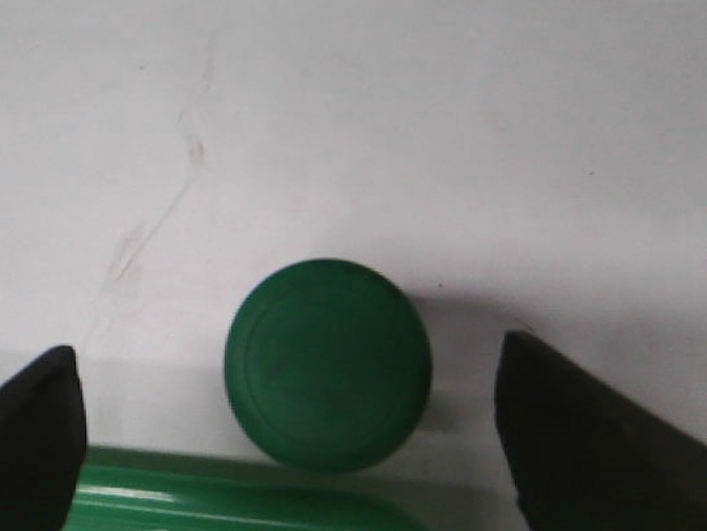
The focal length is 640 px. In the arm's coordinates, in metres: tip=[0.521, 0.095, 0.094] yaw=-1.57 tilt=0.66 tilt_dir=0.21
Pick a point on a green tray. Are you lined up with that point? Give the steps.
Green tray: pixel (127, 501)
Where the gripper would land if lowered straight down: (297, 387)
Gap right in the picture ~ -0.047 m
Gap up in the picture ~ -0.023 m
Picture right, in the arm's axes = (cos(yaw), sin(yaw)) = (cos(-1.57), sin(-1.57)) = (0.001, -1.000)
Picture up, in the arm's axes = (-sin(yaw), cos(yaw)) = (1.000, 0.001)
Move = gap right * picture right + gap up * picture up = -0.047 * (0.001, -1.000) + (-0.023) * (1.000, 0.001) = (-0.023, 0.047) m
New position = tip + move = (0.521, 0.095) + (-0.023, 0.047) = (0.498, 0.142) m
Distance to move = sqrt((-0.023)**2 + 0.047**2) = 0.052 m
Lined up (within 0.02 m)? 0.052 >= 0.02, so no
